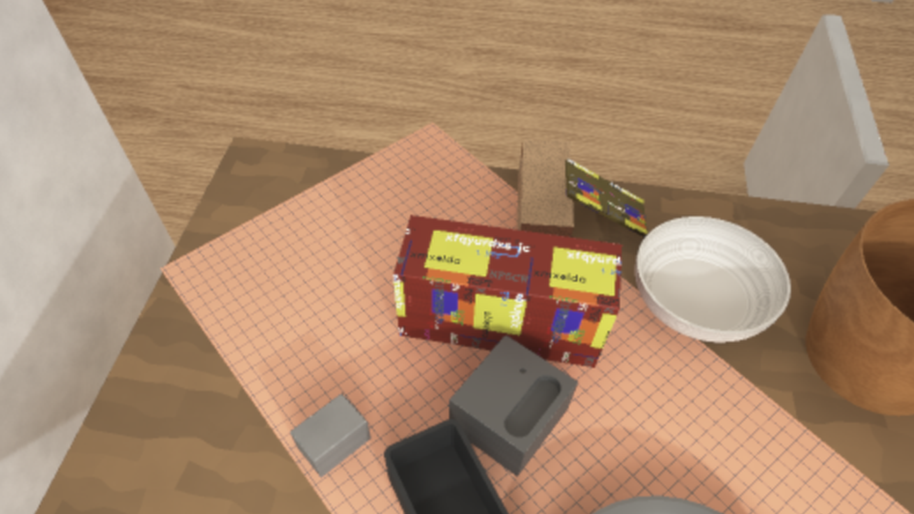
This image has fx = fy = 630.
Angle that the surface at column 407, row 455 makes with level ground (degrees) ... 89
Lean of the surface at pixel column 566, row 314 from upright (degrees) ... 0
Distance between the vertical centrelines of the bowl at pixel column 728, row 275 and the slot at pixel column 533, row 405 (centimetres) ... 21
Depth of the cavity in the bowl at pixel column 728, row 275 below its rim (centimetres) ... 3
